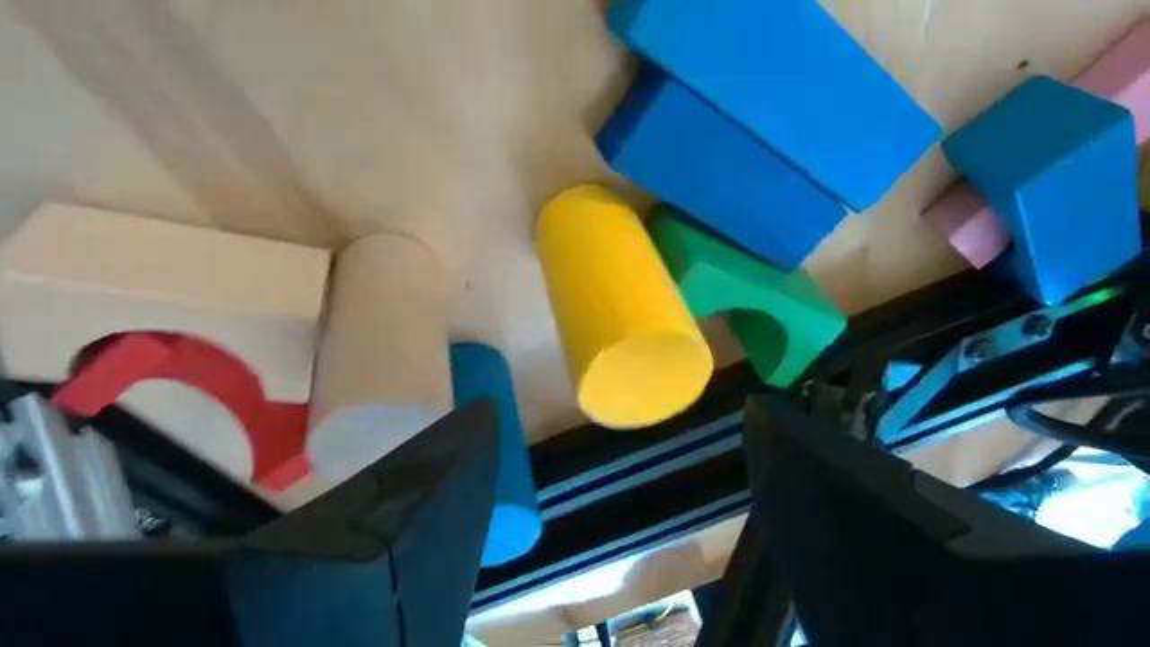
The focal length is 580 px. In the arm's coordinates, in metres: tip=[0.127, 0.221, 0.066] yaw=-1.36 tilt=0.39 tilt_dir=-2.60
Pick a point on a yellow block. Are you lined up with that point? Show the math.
Yellow block: pixel (636, 351)
Spot straight below the gripper: (609, 345)
Offset right in the picture ≈ 0.006 m
Offset up in the picture ≈ -0.002 m
Picture right, in the arm's axes = (cos(yaw), sin(yaw)) = (cos(-1.36), sin(-1.36)) = (0.209, -0.978)
Picture up, in the arm's axes = (-sin(yaw), cos(yaw)) = (0.978, 0.209)
Move = offset right * picture right + offset up * picture up = 0.006 * (0.209, -0.978) + (-0.002) * (0.978, 0.209) = (-0.001, -0.006) m
Goal = tip + move = (0.127, 0.221) + (-0.001, -0.006) = (0.126, 0.215) m
Length of the move = sqrt((-0.001)^2 + (-0.006)^2) = 0.006 m
Lined up (within 0.02 m)? 0.006 < 0.02, so yes
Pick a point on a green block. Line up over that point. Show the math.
Green block: pixel (787, 322)
Spot straight below the gripper: (609, 345)
Offset right in the picture ≈ 0.059 m
Offset up in the picture ≈ -0.028 m (measured parallel to the ground, though from here the point appears above the landing spot)
Picture right, in the arm's axes = (cos(yaw), sin(yaw)) = (cos(-1.36), sin(-1.36)) = (0.209, -0.978)
Picture up, in the arm's axes = (-sin(yaw), cos(yaw)) = (0.978, 0.209)
Move = offset right * picture right + offset up * picture up = 0.059 * (0.209, -0.978) + (-0.028) * (0.978, 0.209) = (-0.015, -0.064) m
Goal = tip + move = (0.127, 0.221) + (-0.015, -0.064) = (0.112, 0.157) m
Length of the move = sqrt((-0.015)^2 + (-0.064)^2) = 0.066 m
Lined up already (within 0.02 m)? 0.066 >= 0.02, so no
